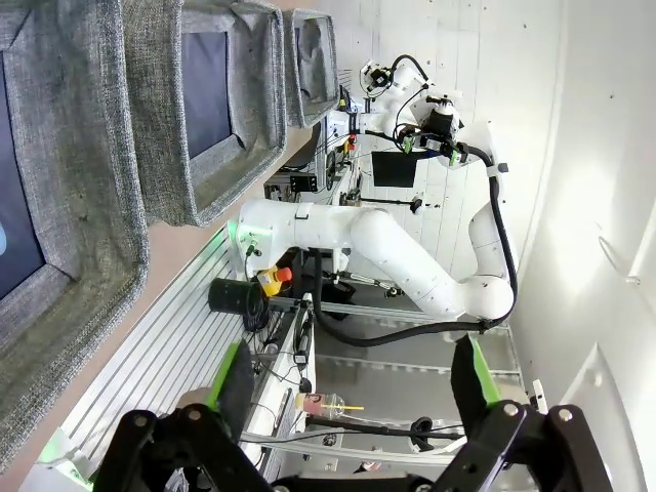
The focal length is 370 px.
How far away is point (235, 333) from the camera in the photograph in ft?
3.13

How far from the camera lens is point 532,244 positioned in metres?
3.38

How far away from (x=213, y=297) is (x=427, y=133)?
59.5cm

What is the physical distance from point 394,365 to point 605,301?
185.2cm

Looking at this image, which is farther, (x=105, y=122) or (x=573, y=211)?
(x=573, y=211)

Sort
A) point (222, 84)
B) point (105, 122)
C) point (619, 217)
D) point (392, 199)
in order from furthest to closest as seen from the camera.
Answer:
point (392, 199)
point (619, 217)
point (222, 84)
point (105, 122)

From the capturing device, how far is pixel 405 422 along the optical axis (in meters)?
2.61

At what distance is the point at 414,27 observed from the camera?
278.8 cm

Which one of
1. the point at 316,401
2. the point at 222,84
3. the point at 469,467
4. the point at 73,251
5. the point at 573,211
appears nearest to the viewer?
the point at 469,467

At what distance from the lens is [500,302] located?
754 millimetres

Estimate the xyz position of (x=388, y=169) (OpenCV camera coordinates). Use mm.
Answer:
(436, -635, 2800)

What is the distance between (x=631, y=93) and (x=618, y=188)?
64.7 centimetres

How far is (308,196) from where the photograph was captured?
80.20 inches

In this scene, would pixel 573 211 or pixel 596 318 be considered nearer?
pixel 596 318

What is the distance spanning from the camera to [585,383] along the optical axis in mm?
2058

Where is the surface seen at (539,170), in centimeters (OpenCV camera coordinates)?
(201.0, -78.7, 315.8)

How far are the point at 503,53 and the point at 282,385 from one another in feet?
10.59

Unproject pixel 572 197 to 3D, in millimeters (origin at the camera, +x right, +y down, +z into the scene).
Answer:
(1962, -445, 2572)

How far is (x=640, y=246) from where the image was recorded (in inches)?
64.35

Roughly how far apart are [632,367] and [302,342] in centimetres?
192.5

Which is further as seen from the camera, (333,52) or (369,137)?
(369,137)

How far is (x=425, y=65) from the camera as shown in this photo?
293.0 cm

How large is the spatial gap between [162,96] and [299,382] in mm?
1133
